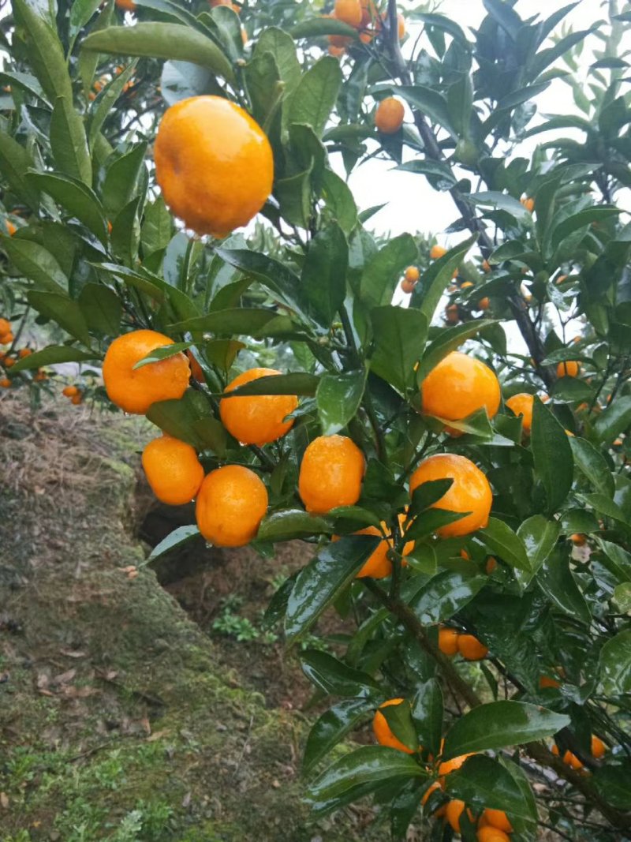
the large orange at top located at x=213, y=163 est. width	54 mm
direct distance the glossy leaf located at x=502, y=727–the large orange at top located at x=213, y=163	371 mm
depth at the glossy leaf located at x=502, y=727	503 mm
